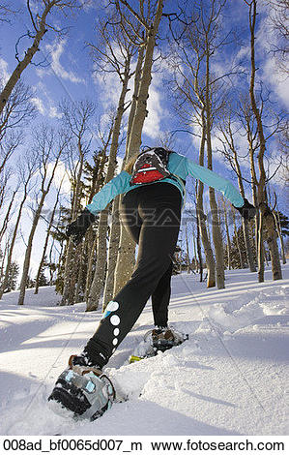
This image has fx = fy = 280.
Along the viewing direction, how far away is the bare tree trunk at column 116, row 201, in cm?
451.5 centimetres
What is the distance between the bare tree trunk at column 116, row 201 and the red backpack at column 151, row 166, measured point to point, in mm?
2975 millimetres
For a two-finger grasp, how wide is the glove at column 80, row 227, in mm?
108 millimetres
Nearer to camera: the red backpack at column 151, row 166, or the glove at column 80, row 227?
the red backpack
